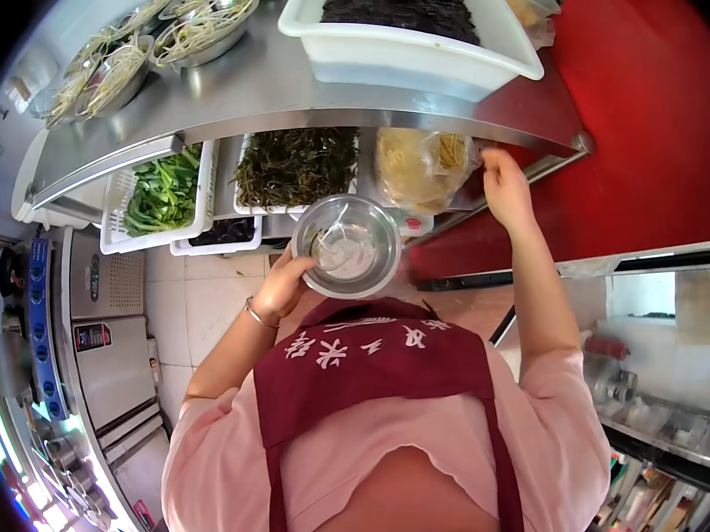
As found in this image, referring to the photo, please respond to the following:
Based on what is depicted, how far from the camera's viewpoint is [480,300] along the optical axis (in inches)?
58.27

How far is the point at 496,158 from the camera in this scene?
1.109 feet

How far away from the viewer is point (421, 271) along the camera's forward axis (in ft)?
4.926

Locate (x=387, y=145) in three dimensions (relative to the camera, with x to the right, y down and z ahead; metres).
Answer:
(0.063, -0.249, 0.520)

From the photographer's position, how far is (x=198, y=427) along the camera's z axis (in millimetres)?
193

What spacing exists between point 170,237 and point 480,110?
1.924 feet

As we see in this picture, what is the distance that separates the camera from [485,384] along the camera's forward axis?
0.217 metres

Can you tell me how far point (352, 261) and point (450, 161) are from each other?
0.291 meters

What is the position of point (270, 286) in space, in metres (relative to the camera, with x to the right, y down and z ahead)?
(-0.112, 0.027, 0.353)

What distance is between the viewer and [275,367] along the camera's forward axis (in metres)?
0.250

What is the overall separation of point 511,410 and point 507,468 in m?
0.060

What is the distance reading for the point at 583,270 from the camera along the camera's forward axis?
19.31 inches

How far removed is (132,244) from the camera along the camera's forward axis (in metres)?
0.445

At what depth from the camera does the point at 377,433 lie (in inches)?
7.23

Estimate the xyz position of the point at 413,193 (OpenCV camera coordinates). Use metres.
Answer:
(0.115, -0.147, 0.529)

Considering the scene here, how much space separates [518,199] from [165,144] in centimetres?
44.0

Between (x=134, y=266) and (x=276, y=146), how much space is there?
1268mm

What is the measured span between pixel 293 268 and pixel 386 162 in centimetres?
30.5
